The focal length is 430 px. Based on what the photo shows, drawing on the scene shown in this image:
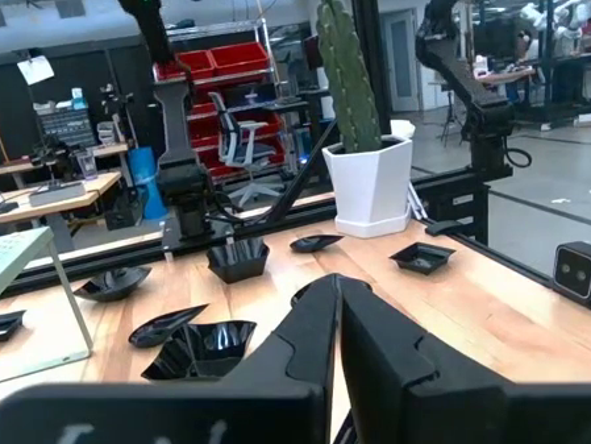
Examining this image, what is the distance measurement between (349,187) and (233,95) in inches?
128.82

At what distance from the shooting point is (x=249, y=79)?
3718mm

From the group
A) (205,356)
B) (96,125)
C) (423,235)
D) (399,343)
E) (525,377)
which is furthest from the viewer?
(96,125)

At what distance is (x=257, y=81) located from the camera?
12.310ft

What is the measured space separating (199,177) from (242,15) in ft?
12.009

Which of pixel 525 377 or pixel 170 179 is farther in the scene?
pixel 170 179

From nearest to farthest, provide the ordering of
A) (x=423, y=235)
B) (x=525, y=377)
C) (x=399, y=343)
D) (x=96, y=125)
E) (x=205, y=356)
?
(x=399, y=343) < (x=525, y=377) < (x=205, y=356) < (x=423, y=235) < (x=96, y=125)

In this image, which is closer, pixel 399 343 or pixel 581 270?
pixel 399 343

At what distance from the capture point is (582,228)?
2.547m

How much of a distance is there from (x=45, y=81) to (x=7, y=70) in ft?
0.859

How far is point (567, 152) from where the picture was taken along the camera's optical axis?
4.073 metres

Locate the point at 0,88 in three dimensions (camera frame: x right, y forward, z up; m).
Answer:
(-2.299, 3.326, 1.036)

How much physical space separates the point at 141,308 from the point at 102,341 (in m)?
0.075

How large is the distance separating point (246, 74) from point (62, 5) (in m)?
1.551

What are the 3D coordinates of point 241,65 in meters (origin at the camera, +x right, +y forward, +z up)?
(-0.470, 3.726, 1.362)

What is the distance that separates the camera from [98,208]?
6.726 ft

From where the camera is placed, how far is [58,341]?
20.55 inches

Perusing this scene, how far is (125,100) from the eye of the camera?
3580mm

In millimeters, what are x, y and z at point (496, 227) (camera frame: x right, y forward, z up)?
(1330, 2793, -35)

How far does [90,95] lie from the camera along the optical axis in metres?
3.569

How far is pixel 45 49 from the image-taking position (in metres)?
3.380

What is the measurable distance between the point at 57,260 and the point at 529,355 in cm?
46.8

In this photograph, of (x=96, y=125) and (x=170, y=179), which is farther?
(x=96, y=125)
